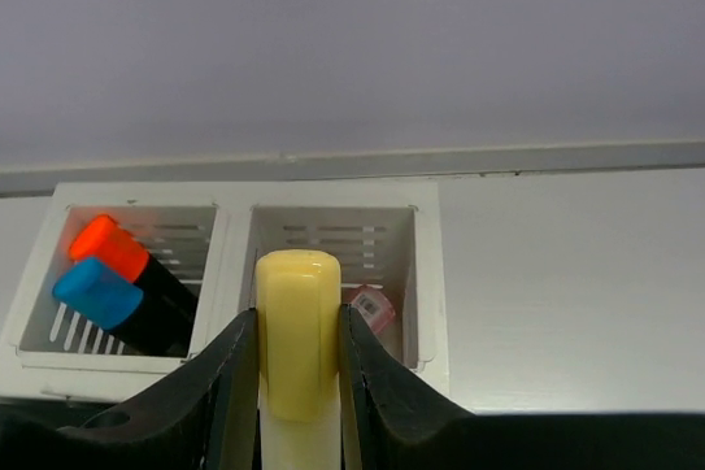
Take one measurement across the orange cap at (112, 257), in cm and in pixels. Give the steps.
True size ≈ 3.3 cm
Edge pixels: (83, 231), (135, 278)
Apparent size = √((135 − 83)² + (278 − 231)²) = 70 px
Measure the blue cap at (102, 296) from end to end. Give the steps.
True size ≈ 3.4 cm
Edge pixels: (68, 272), (129, 315)
Apparent size = √((129 − 68)² + (315 − 272)²) = 75 px
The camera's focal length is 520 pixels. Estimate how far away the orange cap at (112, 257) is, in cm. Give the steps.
Depth = focal length × true size ÷ apparent size = 520 × 3.3 ÷ 70 = 24.5 cm
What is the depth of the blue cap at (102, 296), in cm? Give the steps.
Depth = focal length × true size ÷ apparent size = 520 × 3.4 ÷ 75 = 23.6 cm
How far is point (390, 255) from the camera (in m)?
0.260
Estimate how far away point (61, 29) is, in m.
0.321
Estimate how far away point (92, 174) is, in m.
0.429
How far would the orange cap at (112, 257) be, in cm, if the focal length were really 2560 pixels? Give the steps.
Depth = focal length × true size ÷ apparent size = 2560 × 3.3 ÷ 70 = 120.7 cm
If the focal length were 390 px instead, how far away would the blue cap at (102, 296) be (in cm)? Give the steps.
Depth = focal length × true size ÷ apparent size = 390 × 3.4 ÷ 75 = 17.7 cm
